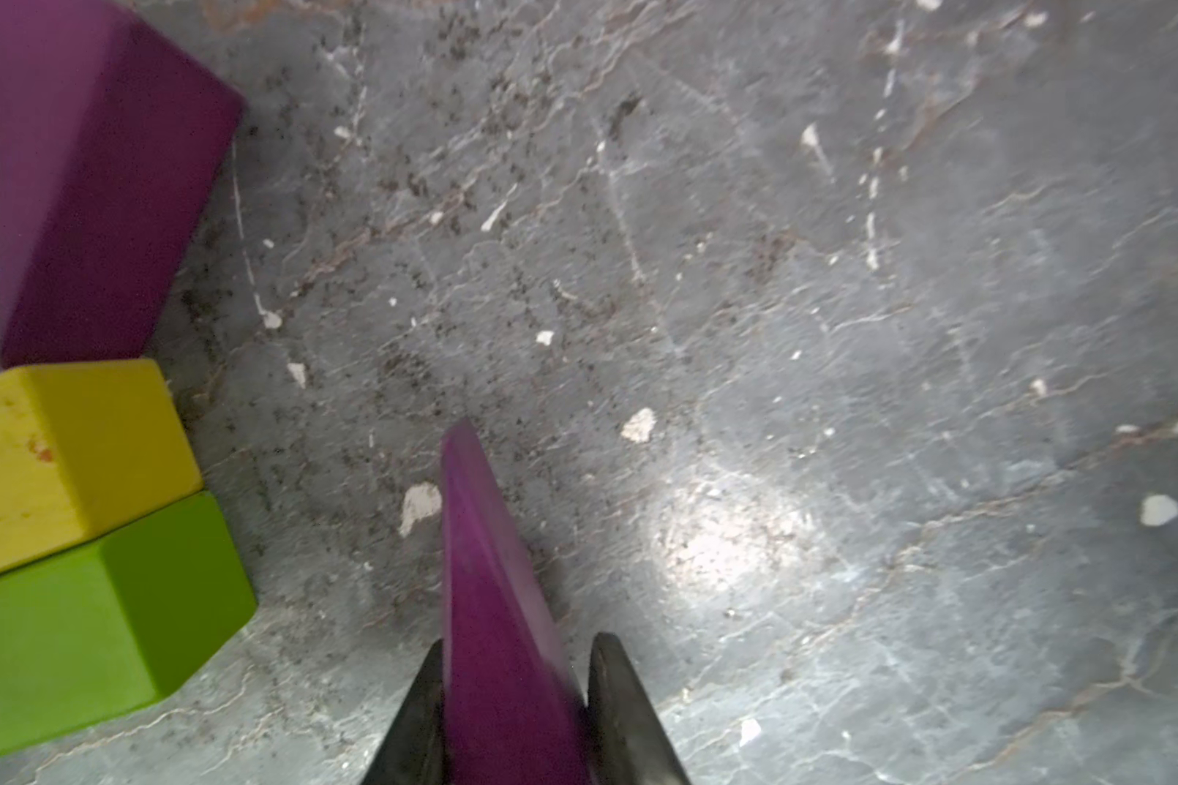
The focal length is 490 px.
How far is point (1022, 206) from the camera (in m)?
0.099
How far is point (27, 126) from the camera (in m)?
0.077
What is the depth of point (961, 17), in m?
0.096
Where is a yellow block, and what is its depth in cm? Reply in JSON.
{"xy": [17, 467], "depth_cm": 8.1}
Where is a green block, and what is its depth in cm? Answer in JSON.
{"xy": [55, 647], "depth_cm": 8.4}
